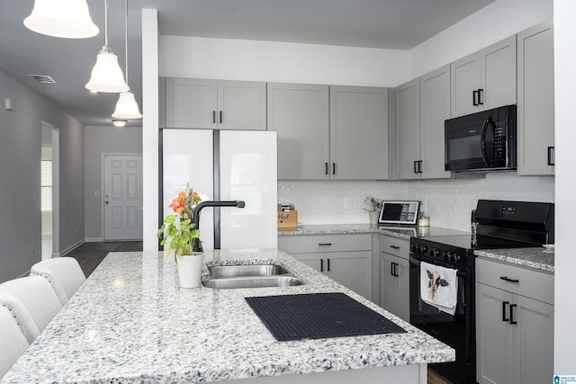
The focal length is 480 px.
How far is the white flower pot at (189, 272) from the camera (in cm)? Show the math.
Opposite edges: (193, 252), (193, 288)
Physical size ≈ 13.0 cm
Size in the image = 288 - 252 = 36 px
Depth = focal length * physical size / size in the image = 480 * 13.0 / 36 = 173.3 cm
